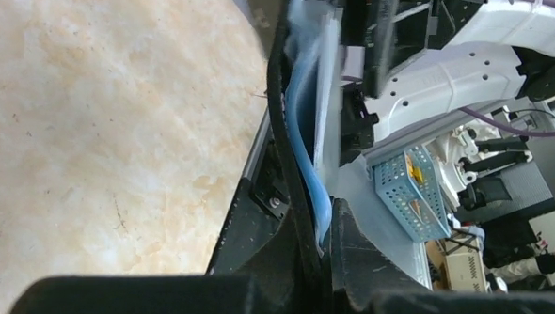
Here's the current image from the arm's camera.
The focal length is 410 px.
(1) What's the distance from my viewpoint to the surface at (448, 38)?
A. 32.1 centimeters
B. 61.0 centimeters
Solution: A. 32.1 centimeters
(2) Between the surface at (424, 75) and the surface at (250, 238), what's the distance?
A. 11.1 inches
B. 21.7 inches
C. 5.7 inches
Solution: A. 11.1 inches
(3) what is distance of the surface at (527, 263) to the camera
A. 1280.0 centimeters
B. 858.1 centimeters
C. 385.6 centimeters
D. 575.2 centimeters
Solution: C. 385.6 centimeters
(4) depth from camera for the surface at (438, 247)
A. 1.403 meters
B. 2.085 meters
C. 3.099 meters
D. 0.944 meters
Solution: C. 3.099 meters
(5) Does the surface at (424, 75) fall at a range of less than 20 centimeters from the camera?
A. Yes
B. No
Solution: B. No
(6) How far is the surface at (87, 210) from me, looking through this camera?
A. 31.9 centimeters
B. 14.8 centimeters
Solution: A. 31.9 centimeters
